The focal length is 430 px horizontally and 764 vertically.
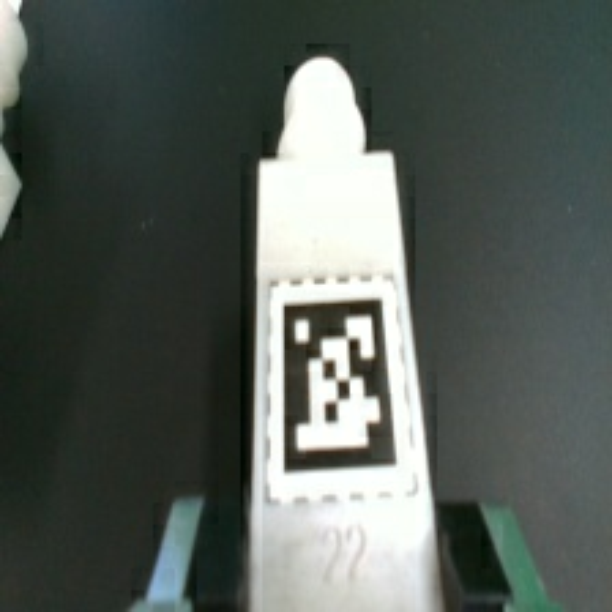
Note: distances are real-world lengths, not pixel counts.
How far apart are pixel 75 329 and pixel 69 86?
64 millimetres

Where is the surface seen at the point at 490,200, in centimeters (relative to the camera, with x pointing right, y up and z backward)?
(5.5, 1.7, -13.2)

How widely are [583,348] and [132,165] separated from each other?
0.139 m

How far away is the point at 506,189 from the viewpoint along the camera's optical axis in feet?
0.438

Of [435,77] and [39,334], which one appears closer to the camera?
[39,334]

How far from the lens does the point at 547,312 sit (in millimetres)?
119

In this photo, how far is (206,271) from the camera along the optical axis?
0.425 feet

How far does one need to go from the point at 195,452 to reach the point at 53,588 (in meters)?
0.036

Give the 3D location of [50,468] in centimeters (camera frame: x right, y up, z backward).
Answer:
(-6.6, -2.4, -11.1)

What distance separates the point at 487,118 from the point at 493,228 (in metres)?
0.026

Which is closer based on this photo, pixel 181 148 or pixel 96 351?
pixel 96 351

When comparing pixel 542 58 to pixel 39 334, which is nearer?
pixel 39 334

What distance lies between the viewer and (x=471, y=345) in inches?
4.59

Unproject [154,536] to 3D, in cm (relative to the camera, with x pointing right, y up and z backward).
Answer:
(-3.7, -3.2, -10.4)

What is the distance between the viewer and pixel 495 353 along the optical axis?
0.115m

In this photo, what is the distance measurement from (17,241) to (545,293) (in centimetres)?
15.8

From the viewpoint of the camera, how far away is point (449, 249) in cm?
12.7

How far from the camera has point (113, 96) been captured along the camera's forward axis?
0.513ft

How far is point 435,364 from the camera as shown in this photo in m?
0.115

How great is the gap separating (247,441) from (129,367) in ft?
0.119

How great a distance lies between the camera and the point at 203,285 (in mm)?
128
